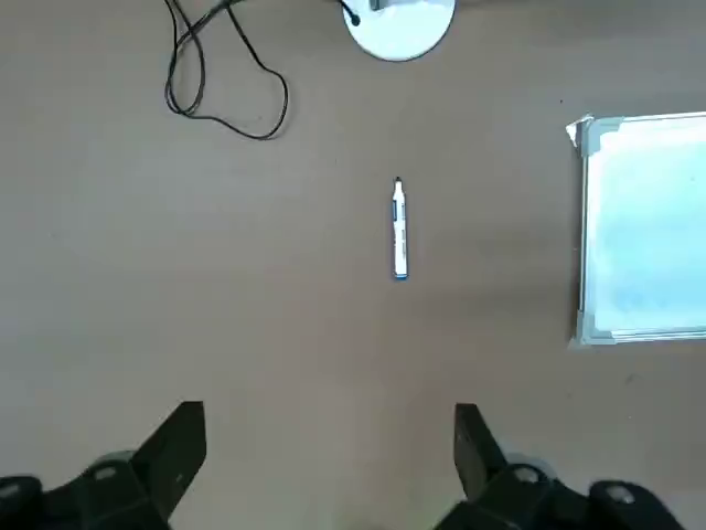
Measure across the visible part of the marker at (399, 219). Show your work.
Real size ≈ 13.5 cm
Opposite edges: (398, 178), (401, 279)
Size in the image = √((401 − 398)² + (279 − 178)²) = 101 px
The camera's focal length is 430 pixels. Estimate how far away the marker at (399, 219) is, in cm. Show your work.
Distance = focal length × real size ÷ size in the image = 430 × 13.5 ÷ 101 = 57.5 cm
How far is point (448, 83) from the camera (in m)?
0.545
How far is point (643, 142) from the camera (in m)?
0.532
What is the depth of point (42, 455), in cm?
66.0
